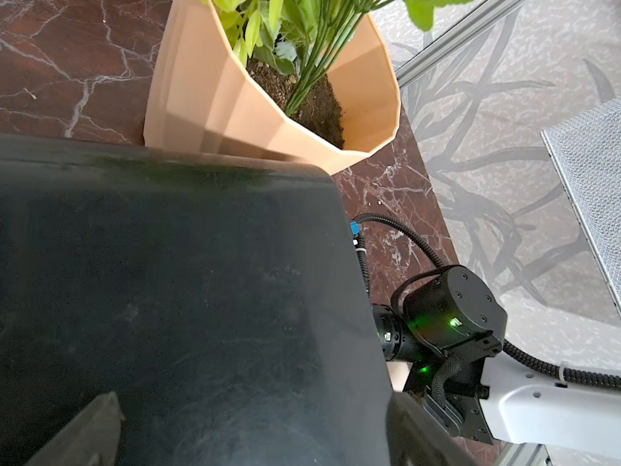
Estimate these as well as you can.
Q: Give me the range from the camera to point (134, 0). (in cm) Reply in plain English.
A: The distance from the camera to point (134, 0) is 35.0 centimetres.
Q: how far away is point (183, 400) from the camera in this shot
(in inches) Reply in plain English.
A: Point (183, 400) has a depth from the camera of 4.2 inches.
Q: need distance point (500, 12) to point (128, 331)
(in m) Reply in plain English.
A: A string stretched from point (500, 12) to point (128, 331) would measure 0.854 metres.
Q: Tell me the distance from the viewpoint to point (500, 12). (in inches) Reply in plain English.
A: The distance between the lens and point (500, 12) is 27.8 inches.
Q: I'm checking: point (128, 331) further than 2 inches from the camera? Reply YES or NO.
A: YES.
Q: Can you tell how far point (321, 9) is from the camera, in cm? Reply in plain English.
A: In camera coordinates, point (321, 9) has a depth of 20.1 centimetres.
